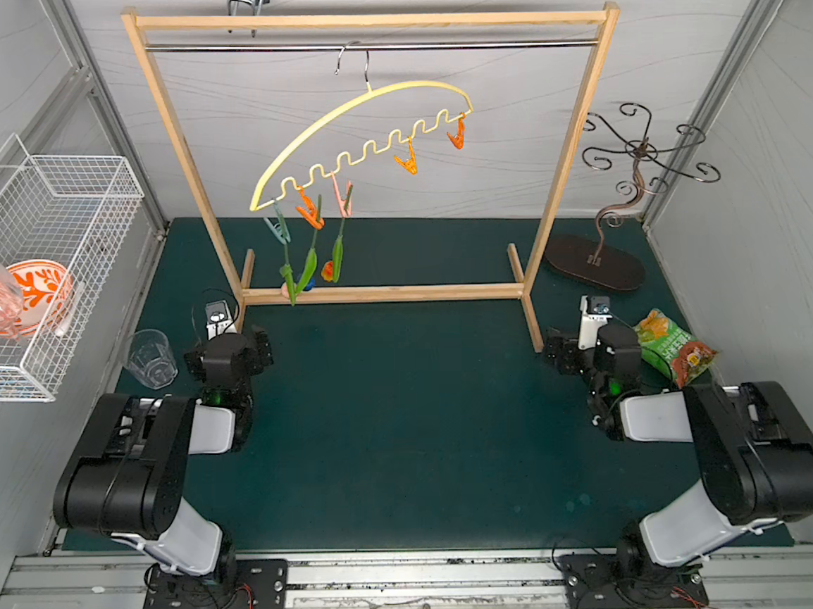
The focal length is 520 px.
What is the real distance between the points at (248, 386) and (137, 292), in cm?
52.8
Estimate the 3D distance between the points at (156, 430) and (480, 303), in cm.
71.9
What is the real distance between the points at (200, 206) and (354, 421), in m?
0.454
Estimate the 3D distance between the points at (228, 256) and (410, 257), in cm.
40.5
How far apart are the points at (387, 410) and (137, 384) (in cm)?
46.7
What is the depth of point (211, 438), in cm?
63.6
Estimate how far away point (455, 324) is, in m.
1.052
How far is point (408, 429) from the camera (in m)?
0.904
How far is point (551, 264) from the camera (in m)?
1.143
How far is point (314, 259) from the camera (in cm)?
92.8
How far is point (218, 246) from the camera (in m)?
0.932
